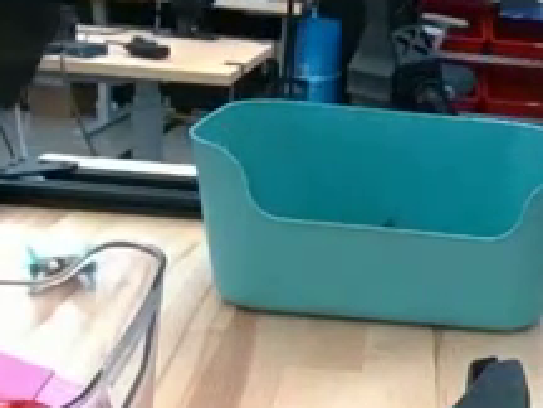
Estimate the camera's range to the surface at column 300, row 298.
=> 568 millimetres
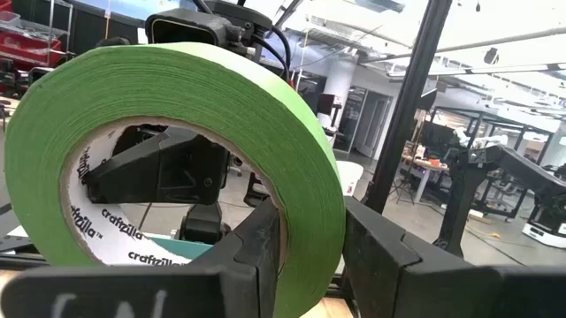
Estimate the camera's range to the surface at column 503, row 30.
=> 3472 millimetres
